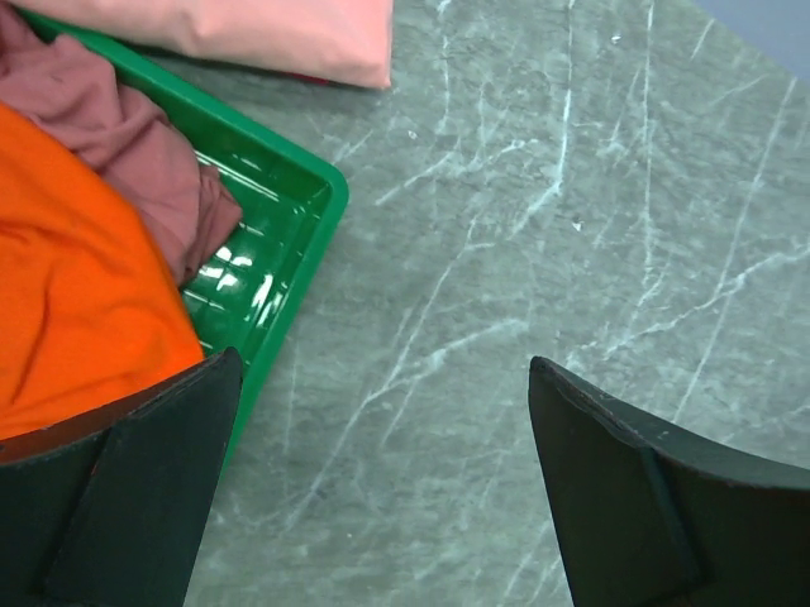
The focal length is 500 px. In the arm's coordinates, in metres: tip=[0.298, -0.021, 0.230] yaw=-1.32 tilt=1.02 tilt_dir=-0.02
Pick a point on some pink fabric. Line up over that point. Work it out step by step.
Pink fabric: pixel (336, 41)
Going straight down, the gripper lands at: (272, 354)
Offset right in the image ≈ 0.021 m
Offset up in the image ≈ 0.196 m
Image right, in the arm's axes = (cos(yaw), sin(yaw)) = (cos(-1.32), sin(-1.32)) = (0.248, -0.969)
Image up, in the arm's axes = (-sin(yaw), cos(yaw)) = (0.969, 0.248)
Move = offset right × image right + offset up × image up = 0.021 × (0.248, -0.969) + 0.196 × (0.969, 0.248) = (0.195, 0.028) m
Goal = tip + move = (0.298, -0.021) + (0.195, 0.028) = (0.493, 0.007) m
Distance to move = √(0.195² + 0.028²) = 0.197 m
Lined up to begin with (within 0.02 m)? 0.197 ≥ 0.02, so no
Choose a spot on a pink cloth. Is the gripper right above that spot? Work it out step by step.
Pink cloth: pixel (60, 85)
Going straight down, the gripper lands at: (272, 354)
Offset right in the image ≈ -0.121 m
Offset up in the image ≈ 0.136 m
Image right, in the arm's axes = (cos(yaw), sin(yaw)) = (cos(-1.32), sin(-1.32)) = (0.248, -0.969)
Image up, in the arm's axes = (-sin(yaw), cos(yaw)) = (0.969, 0.248)
Move = offset right × image right + offset up × image up = -0.121 × (0.248, -0.969) + 0.136 × (0.969, 0.248) = (0.102, 0.151) m
Goal = tip + move = (0.298, -0.021) + (0.102, 0.151) = (0.400, 0.130) m
Distance to move = √(0.102² + 0.151²) = 0.182 m
Lined up (within 0.02 m)? 0.182 ≥ 0.02, so no
